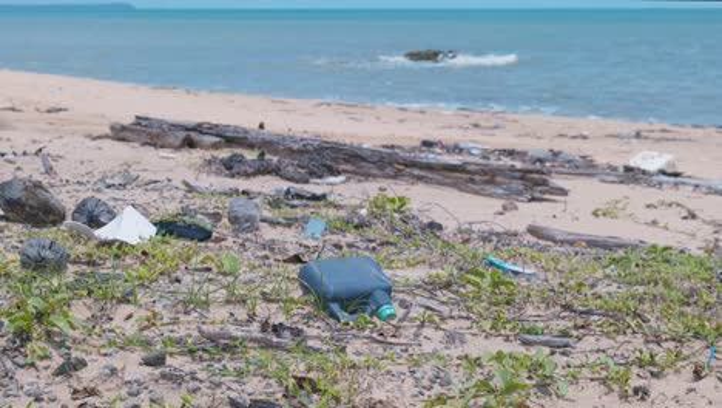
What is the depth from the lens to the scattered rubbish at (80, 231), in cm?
468.8
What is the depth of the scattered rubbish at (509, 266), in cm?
487.1
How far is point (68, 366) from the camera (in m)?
3.090
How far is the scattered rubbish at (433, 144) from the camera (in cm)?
1075.0
